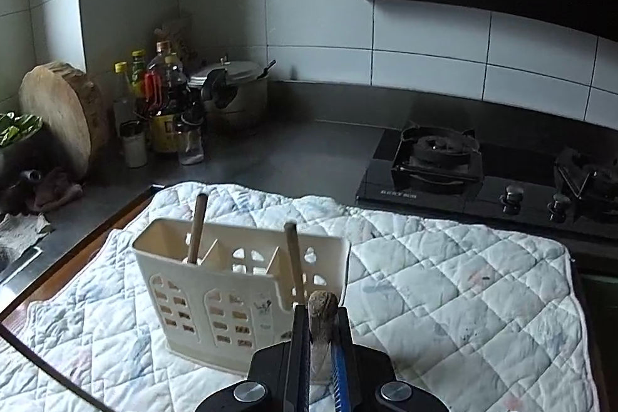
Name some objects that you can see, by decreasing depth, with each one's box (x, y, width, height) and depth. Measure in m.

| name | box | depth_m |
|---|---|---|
| metal cooking pot | [188, 58, 87, 73] | 0.983 |
| round wooden cutting board | [19, 61, 91, 119] | 0.689 |
| white plastic basket | [132, 219, 217, 154] | 0.319 |

